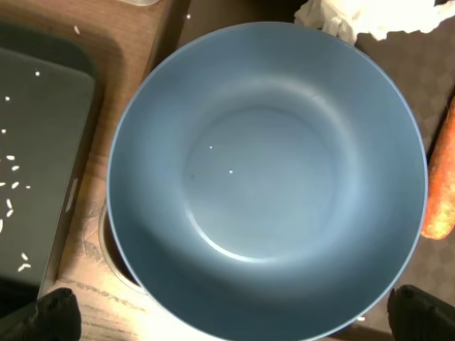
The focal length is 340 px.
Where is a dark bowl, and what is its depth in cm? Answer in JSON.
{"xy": [267, 169], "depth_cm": 25.2}
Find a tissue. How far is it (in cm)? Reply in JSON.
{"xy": [345, 19], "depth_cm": 23.5}
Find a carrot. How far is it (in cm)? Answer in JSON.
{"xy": [451, 156], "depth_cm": 24.4}
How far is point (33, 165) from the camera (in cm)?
23.6
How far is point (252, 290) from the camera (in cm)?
24.5
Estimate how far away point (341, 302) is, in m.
0.22
